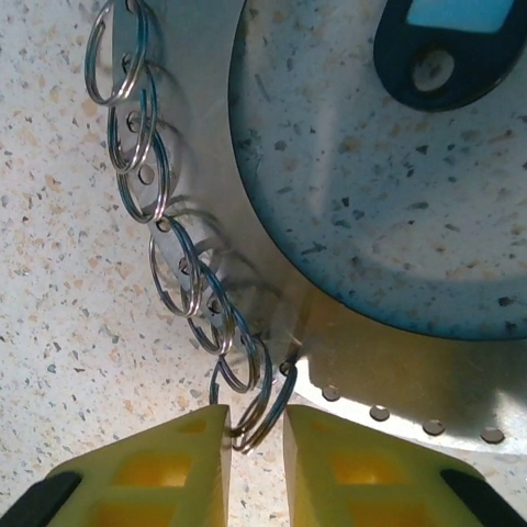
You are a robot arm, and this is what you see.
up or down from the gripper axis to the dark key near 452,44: Up
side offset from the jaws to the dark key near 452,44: Right: 29 millimetres
